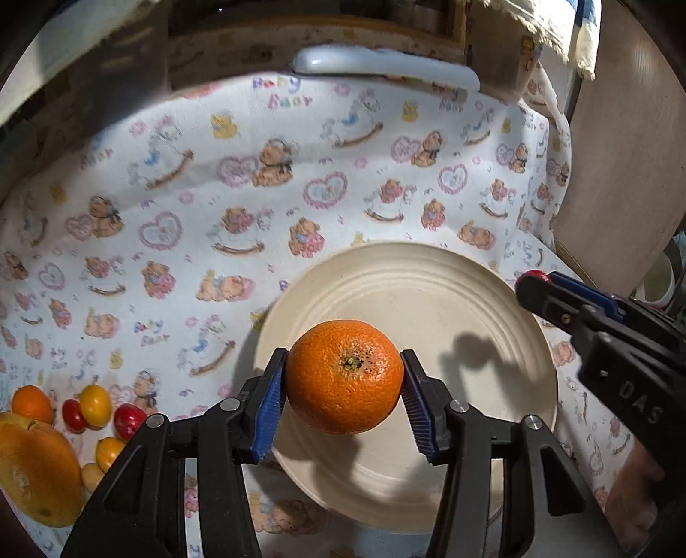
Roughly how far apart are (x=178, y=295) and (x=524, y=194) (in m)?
0.372

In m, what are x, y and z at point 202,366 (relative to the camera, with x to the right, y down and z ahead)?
(-0.094, 0.054, 0.154)

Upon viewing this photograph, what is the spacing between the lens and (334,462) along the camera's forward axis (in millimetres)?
117

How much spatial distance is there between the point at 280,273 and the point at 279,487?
0.509 feet

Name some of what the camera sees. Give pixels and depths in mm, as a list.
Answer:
- orange [345,377]: 88 mm
- cream plate [429,279]: 200 mm
- printed cloth [193,193]: 150 mm

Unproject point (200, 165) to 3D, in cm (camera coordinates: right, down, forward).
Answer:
(-9.0, -7.7, 13.7)

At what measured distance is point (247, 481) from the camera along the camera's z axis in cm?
11.0

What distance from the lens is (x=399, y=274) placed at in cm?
19.9

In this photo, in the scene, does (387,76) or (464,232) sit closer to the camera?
(387,76)

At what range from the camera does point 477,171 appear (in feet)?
0.737

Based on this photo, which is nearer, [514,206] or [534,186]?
[514,206]

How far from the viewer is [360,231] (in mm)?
230

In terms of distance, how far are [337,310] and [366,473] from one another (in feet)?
0.349

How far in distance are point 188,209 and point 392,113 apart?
0.524ft

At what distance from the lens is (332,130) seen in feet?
0.510

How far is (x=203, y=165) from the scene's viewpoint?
0.454 ft

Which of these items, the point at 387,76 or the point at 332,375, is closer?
the point at 332,375

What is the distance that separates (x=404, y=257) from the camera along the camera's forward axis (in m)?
0.200
